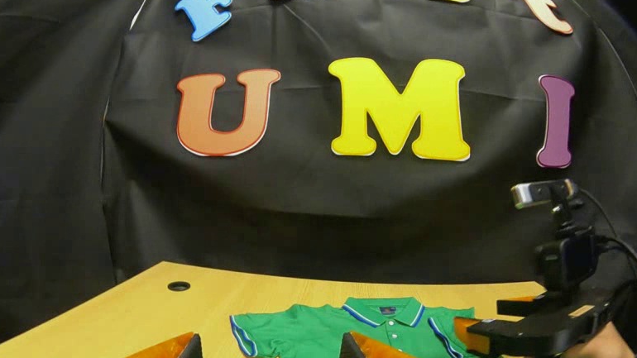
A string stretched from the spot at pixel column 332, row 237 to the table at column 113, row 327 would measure 51.6 centimeters.
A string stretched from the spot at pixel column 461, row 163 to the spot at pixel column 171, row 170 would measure 75.7 centimeters.
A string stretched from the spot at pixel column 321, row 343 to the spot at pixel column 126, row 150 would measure 76.0 centimeters.
